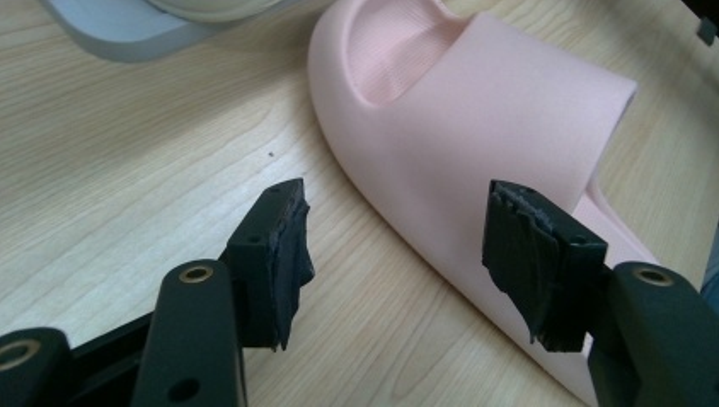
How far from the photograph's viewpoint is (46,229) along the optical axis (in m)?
0.126

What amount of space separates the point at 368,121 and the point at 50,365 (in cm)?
12.6

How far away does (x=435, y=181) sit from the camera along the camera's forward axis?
148 millimetres

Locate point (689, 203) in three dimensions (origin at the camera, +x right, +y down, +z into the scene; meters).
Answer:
(0.247, 0.000, 0.275)

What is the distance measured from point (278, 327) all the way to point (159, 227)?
0.087 metres

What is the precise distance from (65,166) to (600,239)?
17.0cm

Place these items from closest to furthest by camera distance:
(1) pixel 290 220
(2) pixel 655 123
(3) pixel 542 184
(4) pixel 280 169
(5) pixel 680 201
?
1. (1) pixel 290 220
2. (3) pixel 542 184
3. (4) pixel 280 169
4. (5) pixel 680 201
5. (2) pixel 655 123

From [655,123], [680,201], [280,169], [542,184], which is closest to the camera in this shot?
[542,184]

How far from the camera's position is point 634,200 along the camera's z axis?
0.827 ft

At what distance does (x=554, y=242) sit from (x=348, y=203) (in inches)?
4.20

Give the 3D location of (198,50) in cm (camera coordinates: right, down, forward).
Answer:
(-7.6, -7.3, 17.3)

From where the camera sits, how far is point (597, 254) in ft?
0.232

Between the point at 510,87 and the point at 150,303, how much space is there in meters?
0.156

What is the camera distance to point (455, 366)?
16.0cm

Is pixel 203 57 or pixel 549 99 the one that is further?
pixel 203 57

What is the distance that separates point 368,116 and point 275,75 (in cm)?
6.2

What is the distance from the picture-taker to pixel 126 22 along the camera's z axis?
6.07 inches

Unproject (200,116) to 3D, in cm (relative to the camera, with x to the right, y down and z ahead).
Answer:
(-7.0, -3.8, 16.1)

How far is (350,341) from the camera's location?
5.84 inches

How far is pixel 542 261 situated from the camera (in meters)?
0.078

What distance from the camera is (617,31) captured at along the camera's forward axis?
0.335 metres

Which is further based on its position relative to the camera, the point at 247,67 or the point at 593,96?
the point at 247,67

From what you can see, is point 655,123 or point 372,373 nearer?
point 372,373
